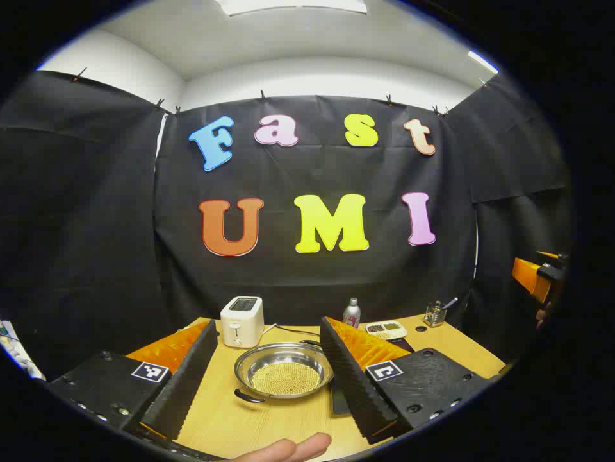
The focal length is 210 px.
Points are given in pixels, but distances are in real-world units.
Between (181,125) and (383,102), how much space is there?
1.306 meters

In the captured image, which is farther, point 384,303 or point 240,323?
point 384,303

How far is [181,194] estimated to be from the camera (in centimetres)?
86.3

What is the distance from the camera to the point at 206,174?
0.895 meters

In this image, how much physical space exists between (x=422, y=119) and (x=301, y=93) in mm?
840

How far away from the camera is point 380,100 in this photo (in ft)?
3.488

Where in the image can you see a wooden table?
(223, 423)

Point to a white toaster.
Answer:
(242, 321)

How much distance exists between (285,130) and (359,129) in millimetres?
424

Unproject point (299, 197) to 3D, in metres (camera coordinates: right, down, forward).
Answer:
(-0.034, -0.177, 0.939)

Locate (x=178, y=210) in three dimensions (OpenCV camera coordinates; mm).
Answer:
(-623, -117, 852)

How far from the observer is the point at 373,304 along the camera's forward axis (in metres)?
0.882

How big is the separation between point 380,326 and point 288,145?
3.376 ft

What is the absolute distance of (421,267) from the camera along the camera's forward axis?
0.903 metres

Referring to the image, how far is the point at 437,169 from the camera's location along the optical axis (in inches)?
38.07

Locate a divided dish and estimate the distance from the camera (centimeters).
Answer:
(386, 330), 64.3 centimeters

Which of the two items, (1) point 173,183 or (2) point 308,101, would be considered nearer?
(1) point 173,183

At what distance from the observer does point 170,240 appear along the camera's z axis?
2.719ft

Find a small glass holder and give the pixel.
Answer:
(434, 314)

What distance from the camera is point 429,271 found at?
0.897 metres

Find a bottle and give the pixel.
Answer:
(351, 312)

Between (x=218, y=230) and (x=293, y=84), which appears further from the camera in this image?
(x=293, y=84)

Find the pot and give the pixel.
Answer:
(284, 371)
